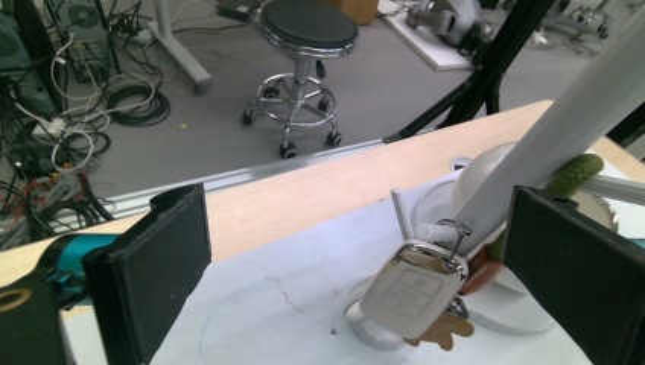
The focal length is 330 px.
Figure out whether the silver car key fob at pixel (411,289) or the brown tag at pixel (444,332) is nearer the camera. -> the silver car key fob
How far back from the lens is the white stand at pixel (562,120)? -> 0.11 metres
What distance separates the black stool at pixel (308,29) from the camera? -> 1.00 metres
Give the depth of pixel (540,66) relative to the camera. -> 2.40 metres
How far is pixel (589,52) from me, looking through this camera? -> 2.82 metres
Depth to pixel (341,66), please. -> 1.81 metres
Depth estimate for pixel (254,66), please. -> 1.60 metres
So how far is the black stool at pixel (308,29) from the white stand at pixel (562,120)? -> 1.00 metres
